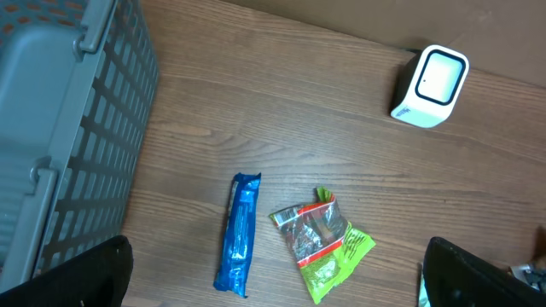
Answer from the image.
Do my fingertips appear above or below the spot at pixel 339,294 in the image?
above
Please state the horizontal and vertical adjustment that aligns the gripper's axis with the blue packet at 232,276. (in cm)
left 6.2 cm / down 27.5 cm
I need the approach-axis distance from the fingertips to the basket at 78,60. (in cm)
14.6 cm
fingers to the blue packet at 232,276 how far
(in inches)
14.1 in
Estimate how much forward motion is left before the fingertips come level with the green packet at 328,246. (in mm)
258 mm
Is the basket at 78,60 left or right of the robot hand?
left
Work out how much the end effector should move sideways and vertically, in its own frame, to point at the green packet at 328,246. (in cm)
right 8.7 cm / down 25.1 cm
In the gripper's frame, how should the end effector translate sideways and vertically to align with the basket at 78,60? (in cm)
left 14.7 cm / up 4.4 cm
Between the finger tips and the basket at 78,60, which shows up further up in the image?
the basket at 78,60
